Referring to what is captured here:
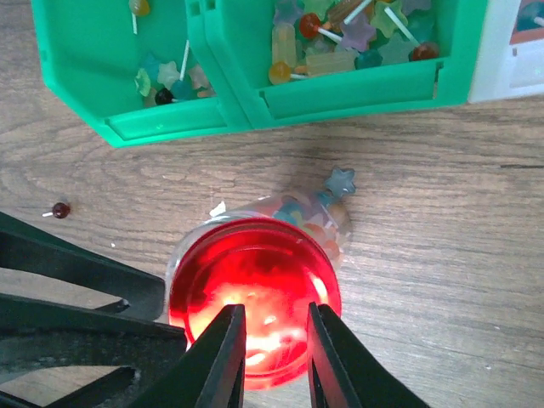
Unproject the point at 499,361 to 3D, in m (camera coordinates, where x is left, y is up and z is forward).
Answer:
(-0.146, -0.100, 0.209)

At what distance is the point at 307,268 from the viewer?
114 mm

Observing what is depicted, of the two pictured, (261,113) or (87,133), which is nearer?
(261,113)

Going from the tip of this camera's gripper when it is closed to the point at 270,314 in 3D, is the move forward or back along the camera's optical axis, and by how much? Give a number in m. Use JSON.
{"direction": "forward", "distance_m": 0.018}

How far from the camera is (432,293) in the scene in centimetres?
21.8

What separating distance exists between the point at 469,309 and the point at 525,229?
2.38 inches

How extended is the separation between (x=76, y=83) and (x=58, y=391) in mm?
358

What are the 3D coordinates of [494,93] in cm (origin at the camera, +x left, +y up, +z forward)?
(-11.0, 5.4, 16.1)

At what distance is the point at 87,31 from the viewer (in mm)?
227

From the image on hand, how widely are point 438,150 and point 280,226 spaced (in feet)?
0.454

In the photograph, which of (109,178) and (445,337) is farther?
(109,178)

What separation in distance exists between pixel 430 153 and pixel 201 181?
17.0 centimetres

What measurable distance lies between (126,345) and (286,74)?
0.175 meters

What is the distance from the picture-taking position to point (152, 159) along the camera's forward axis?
0.284m

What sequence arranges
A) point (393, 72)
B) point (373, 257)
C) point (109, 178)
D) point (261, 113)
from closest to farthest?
point (393, 72)
point (261, 113)
point (373, 257)
point (109, 178)

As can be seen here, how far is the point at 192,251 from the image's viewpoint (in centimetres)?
12.1

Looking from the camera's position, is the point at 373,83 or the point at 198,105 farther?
the point at 198,105

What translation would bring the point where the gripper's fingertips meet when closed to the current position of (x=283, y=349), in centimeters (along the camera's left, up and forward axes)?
(-0.3, -1.7, 2.1)

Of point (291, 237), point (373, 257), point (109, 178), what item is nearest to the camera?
point (291, 237)

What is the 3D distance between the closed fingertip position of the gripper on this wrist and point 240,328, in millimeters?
16

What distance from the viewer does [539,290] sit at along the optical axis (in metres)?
0.196

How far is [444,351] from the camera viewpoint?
220 mm

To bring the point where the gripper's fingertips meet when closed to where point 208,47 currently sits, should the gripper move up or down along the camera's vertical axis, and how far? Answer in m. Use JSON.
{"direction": "up", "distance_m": 0.113}

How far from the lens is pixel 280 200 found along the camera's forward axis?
0.185 metres

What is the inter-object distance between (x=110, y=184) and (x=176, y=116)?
127 millimetres

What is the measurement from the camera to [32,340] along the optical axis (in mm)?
70

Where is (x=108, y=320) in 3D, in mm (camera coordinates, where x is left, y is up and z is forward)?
(42, -30, 85)
